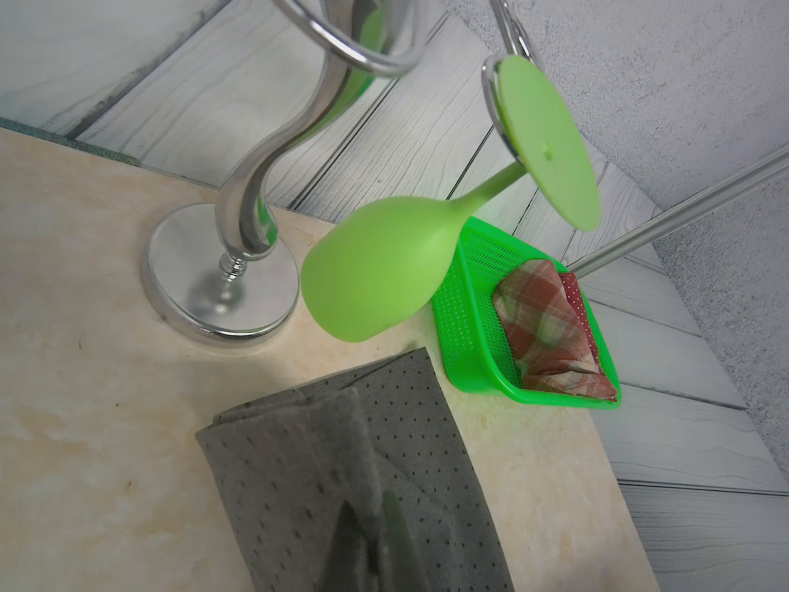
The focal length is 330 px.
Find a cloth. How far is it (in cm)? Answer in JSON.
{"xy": [555, 358], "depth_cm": 50.6}
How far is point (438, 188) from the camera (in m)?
0.462
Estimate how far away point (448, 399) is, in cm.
46.1
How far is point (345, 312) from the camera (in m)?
0.216
